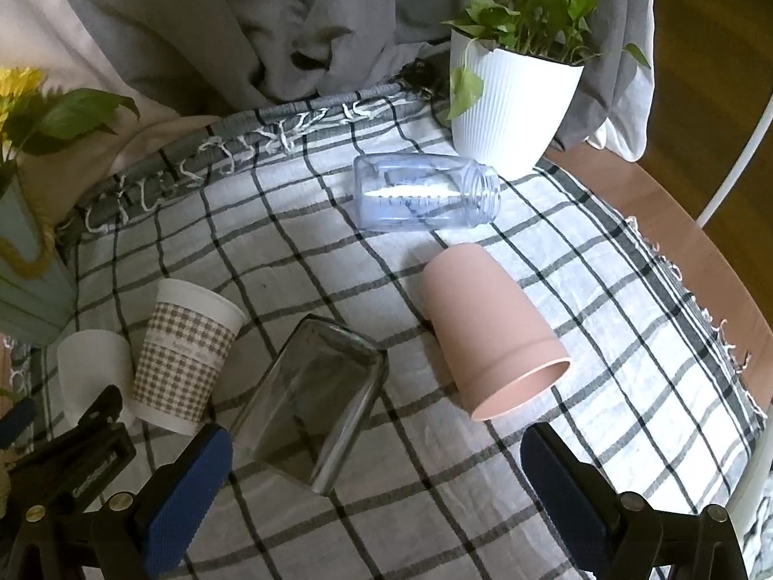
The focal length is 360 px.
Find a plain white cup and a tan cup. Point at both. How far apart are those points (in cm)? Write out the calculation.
Plain white cup: pixel (94, 359), depth ≈ 19.8 cm
Tan cup: pixel (503, 353), depth ≈ 18.8 cm
Gap across the image ≈ 27.7 cm
Depth gap = 19.8 − 18.8 = 1.0 cm
Straight-line distance = √(gap across the image² + depth gap²) = √(27.7² + 1.0²) = 27.7 cm
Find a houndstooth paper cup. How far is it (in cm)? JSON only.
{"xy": [193, 327], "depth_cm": 20.5}
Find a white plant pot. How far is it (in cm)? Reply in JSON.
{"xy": [509, 127], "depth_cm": 30.3}
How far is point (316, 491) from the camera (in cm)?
16.8
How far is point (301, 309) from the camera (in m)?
0.280
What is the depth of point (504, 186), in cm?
35.4
